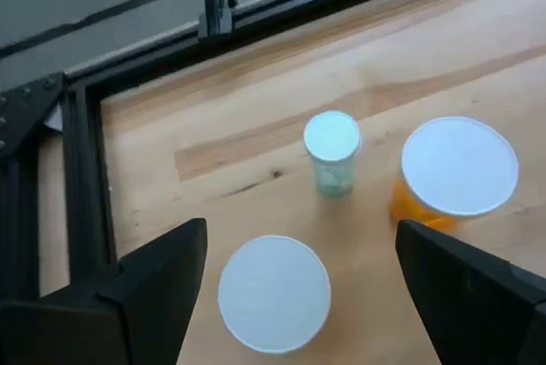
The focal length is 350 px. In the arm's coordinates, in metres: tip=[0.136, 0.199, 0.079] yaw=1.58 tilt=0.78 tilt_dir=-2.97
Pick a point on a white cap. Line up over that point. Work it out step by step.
White cap: at (275, 293)
Going straight down, the gripper lands at: (315, 254)
Error right in the picture ≈ -0.017 m
Error up in the picture ≈ -0.014 m
Picture right, in the arm's axes = (cos(yaw), sin(yaw)) = (cos(1.58), sin(1.58)) = (-0.009, 1.000)
Picture up, in the arm's axes = (-sin(yaw), cos(yaw)) = (-1.000, -0.009)
Move = error right · picture right + error up · picture up = -0.017 · (-0.009, 1.000) + (-0.014) · (-1.000, -0.009) = (0.014, -0.017) m
New position = tip + move = (0.136, 0.199) + (0.014, -0.017) = (0.150, 0.182) m
Length of the move = √(0.014² + (-0.017)²) = 0.022 m
Lined up before moving (within 0.02 m)? 0.022 ≥ 0.02, so no
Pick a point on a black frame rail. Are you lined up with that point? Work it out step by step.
Black frame rail: at (84, 173)
Going straight down, the gripper lands at: (315, 254)
Error right in the picture ≈ -0.159 m
Error up in the picture ≈ 0.070 m
Picture right, in the arm's axes = (cos(yaw), sin(yaw)) = (cos(1.58), sin(1.58)) = (-0.009, 1.000)
Picture up, in the arm's axes = (-sin(yaw), cos(yaw)) = (-1.000, -0.009)
Move = error right · picture right + error up · picture up = -0.159 · (-0.009, 1.000) + 0.070 · (-1.000, -0.009) = (-0.069, -0.160) m
New position = tip + move = (0.136, 0.199) + (-0.069, -0.160) = (0.067, 0.039) m
Length of the move = √((-0.069)² + (-0.160)²) = 0.174 m
Lined up (within 0.02 m)? 0.174 ≥ 0.02, so no
